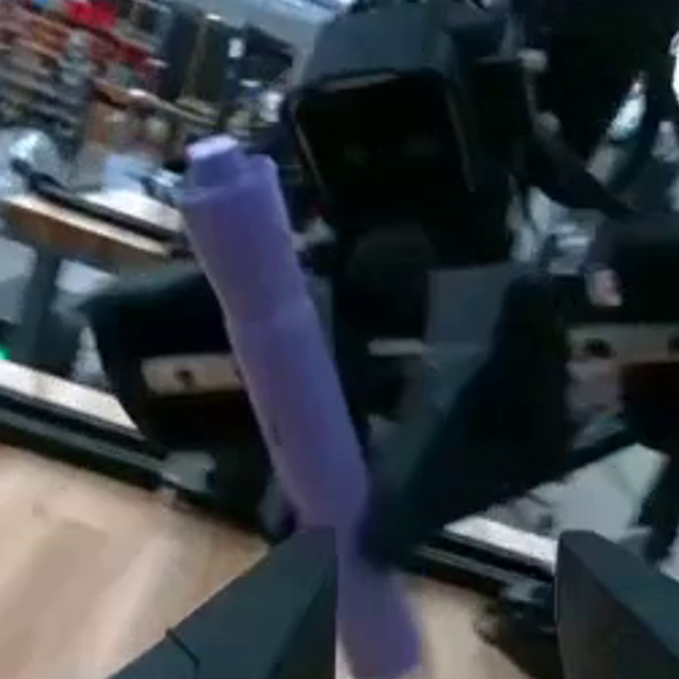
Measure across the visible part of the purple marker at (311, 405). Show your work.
Actual size ≈ 1.8 cm
Edges: (259, 421), (342, 396)
Size in pixels = √((342 − 259)² + (421 − 396)²) = 87 px
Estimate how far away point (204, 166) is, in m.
0.17
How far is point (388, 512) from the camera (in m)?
0.19
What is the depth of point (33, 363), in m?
1.86
